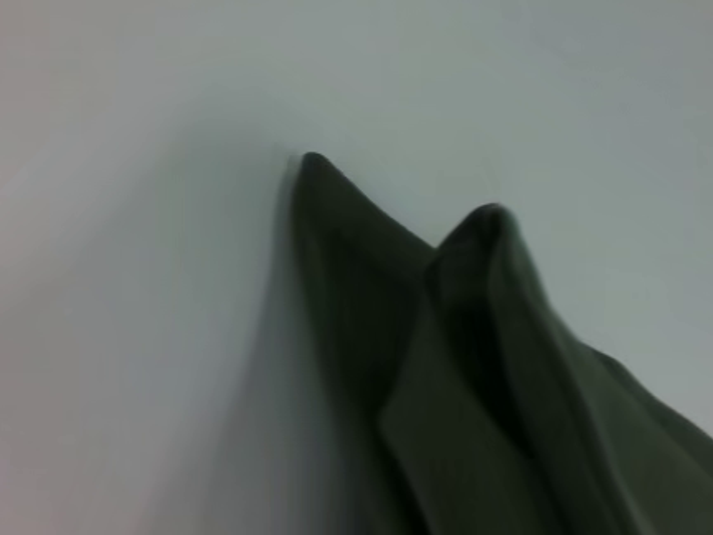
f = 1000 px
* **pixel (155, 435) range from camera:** 0.240 m
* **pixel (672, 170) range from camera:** 0.449 m
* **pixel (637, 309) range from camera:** 0.393 m
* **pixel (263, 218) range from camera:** 0.285 m
